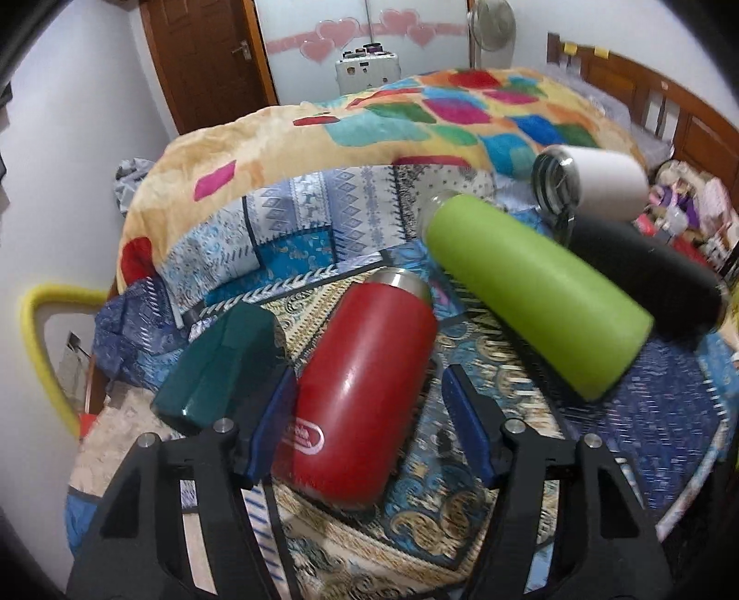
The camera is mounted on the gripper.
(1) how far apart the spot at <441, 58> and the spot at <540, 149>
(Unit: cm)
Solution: 166.7 cm
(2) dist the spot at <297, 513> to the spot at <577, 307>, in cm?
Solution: 19.0 cm
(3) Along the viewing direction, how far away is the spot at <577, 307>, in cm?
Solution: 11.9 cm
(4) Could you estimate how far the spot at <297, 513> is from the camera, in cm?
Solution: 12.2 cm
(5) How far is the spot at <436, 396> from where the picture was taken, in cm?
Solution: 16.0 cm
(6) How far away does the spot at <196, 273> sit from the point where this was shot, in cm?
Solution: 38.2 cm
